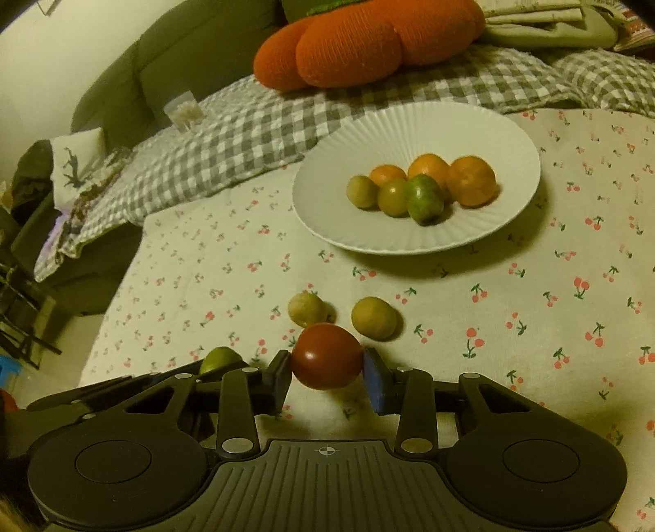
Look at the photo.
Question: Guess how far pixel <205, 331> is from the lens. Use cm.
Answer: Roughly 26.2 cm from the viewpoint.

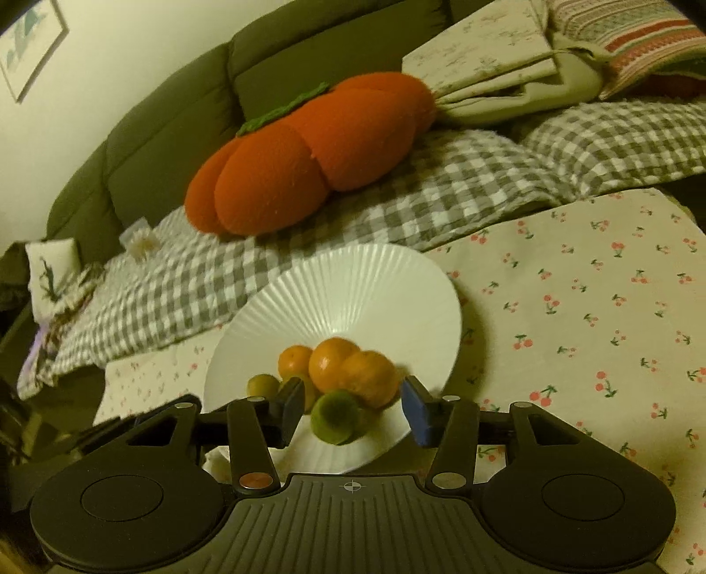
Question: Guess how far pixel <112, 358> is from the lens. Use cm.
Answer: Roughly 44.9 cm from the viewpoint.

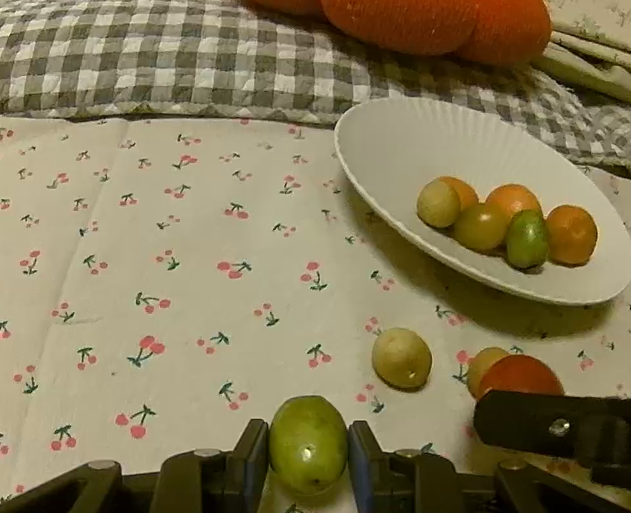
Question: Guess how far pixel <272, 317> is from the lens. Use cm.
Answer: Roughly 23.1 cm from the viewpoint.

